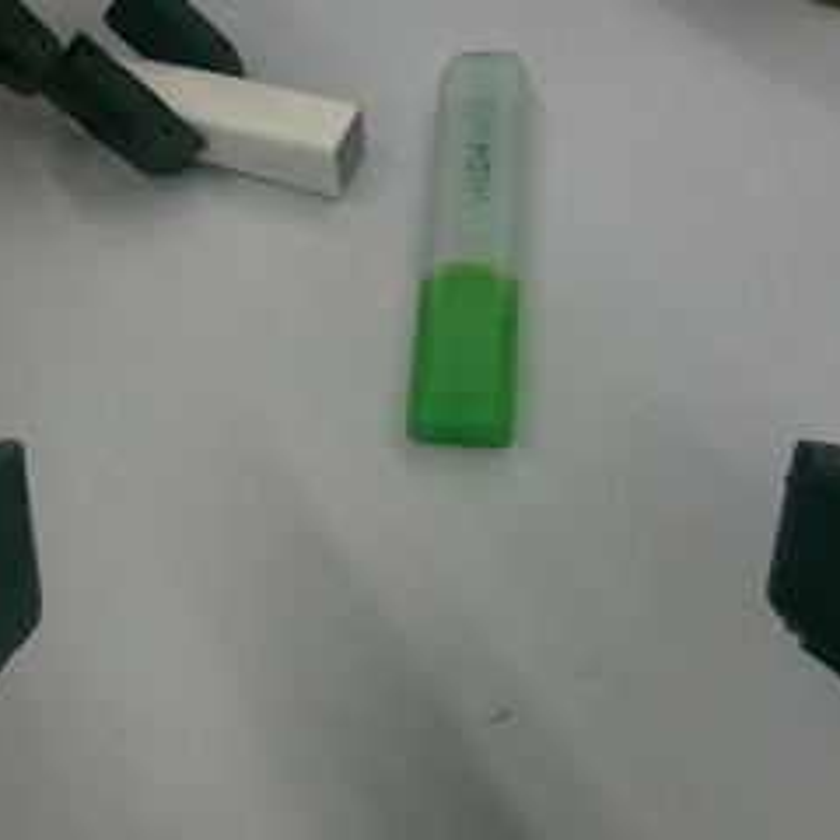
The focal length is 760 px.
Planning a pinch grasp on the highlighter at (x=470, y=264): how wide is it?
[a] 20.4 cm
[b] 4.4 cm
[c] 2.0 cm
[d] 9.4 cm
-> c
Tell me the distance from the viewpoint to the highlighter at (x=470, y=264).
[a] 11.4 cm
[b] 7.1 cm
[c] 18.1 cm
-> c
